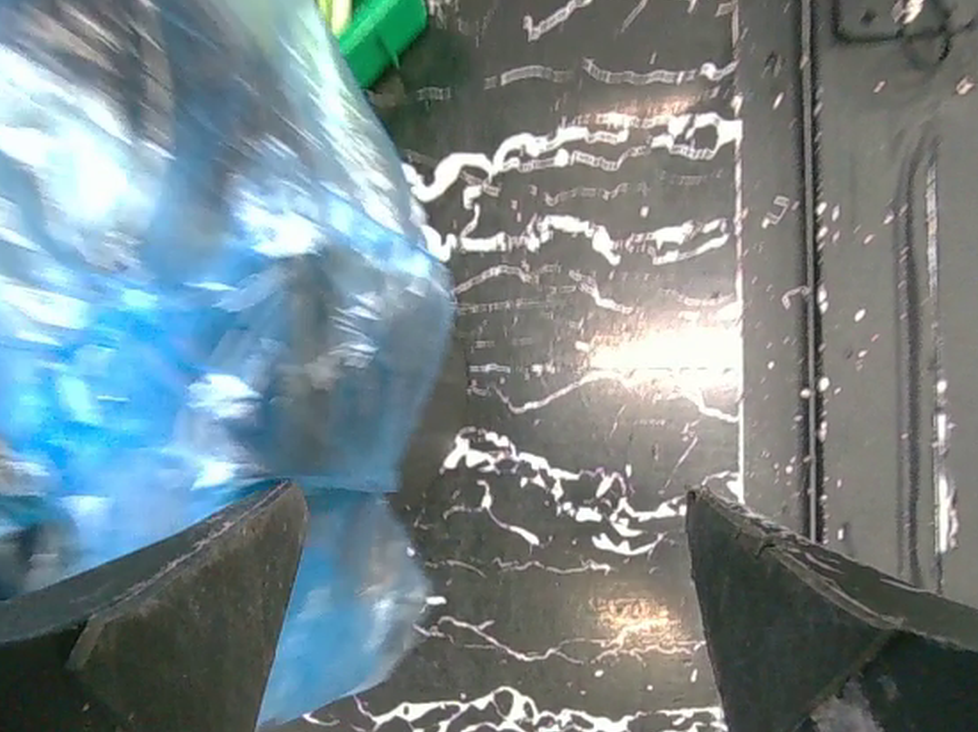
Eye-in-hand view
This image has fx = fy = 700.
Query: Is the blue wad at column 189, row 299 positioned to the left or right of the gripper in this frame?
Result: left
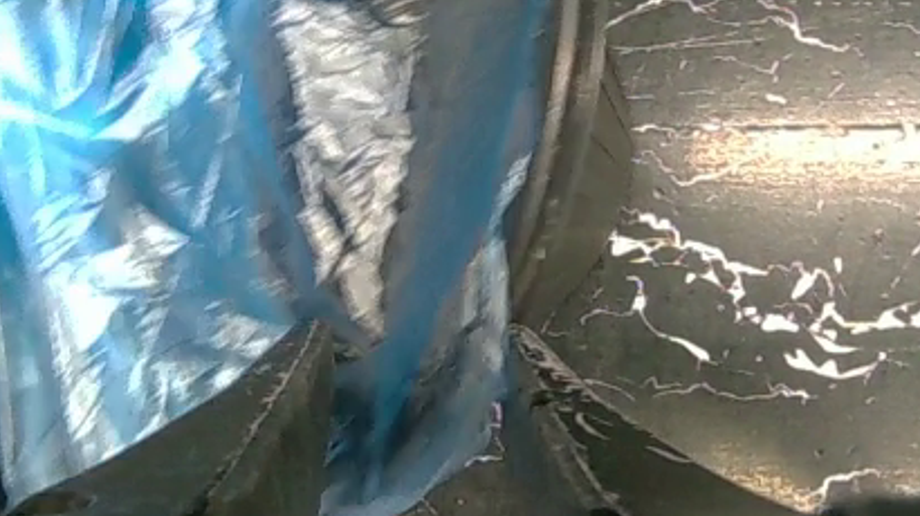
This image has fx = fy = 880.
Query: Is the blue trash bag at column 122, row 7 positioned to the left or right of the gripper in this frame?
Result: left
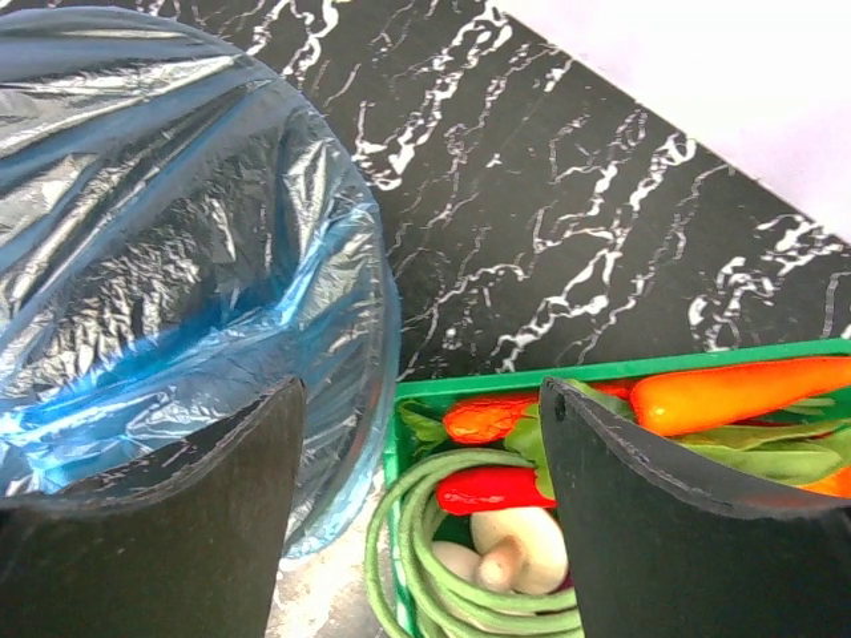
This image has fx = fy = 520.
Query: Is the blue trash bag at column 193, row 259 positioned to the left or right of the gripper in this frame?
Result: left
